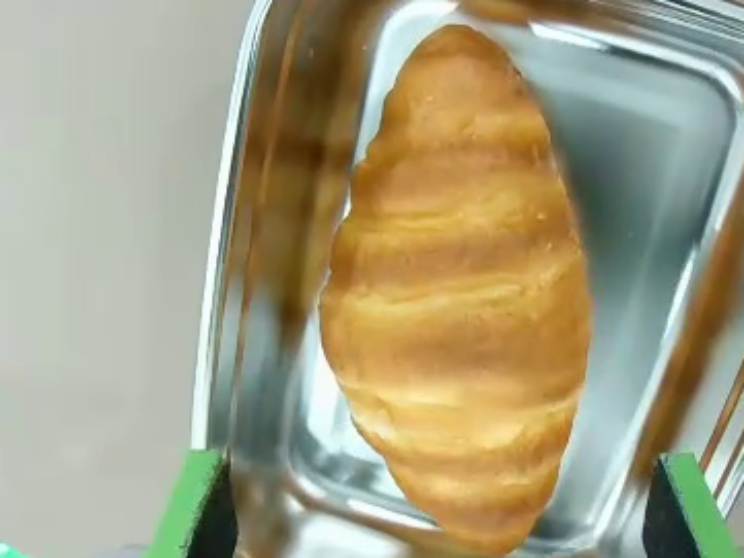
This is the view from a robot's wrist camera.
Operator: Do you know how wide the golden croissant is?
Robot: That'd be about 6.4 cm.
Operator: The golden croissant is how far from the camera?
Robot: It's 16.9 cm away.
